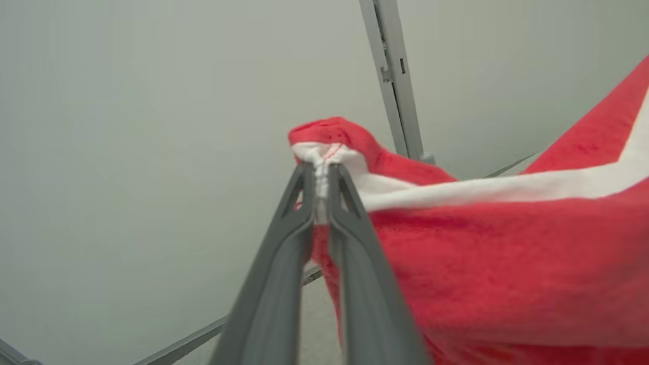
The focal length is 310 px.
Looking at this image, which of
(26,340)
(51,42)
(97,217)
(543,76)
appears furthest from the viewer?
(543,76)

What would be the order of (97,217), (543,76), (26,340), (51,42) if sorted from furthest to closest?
(543,76)
(26,340)
(97,217)
(51,42)

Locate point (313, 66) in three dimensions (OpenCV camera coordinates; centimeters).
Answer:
(-2.2, -23.5, 61.1)

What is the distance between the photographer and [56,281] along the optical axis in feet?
1.994

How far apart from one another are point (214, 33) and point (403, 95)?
0.428m

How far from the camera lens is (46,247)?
57.2 cm

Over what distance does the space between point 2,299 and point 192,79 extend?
1.924 feet

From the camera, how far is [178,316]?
0.750 m

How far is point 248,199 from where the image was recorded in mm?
686

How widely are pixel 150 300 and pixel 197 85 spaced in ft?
1.640

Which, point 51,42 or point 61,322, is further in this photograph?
point 61,322

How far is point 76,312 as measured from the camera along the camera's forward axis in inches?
25.67

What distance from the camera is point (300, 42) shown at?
583 mm

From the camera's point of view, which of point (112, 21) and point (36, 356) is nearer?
point (112, 21)

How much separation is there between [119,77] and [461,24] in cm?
70.6

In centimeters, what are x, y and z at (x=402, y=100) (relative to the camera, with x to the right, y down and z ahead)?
(18.0, -19.2, 71.6)

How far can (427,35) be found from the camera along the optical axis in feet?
2.173

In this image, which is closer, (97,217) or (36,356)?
(97,217)

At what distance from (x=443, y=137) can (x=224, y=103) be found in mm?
542

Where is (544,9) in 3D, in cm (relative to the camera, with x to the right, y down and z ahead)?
(54.4, -42.7, 73.9)

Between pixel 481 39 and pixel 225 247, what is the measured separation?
767 millimetres

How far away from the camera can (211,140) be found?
0.602 metres

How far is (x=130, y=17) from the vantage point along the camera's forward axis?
0.469m
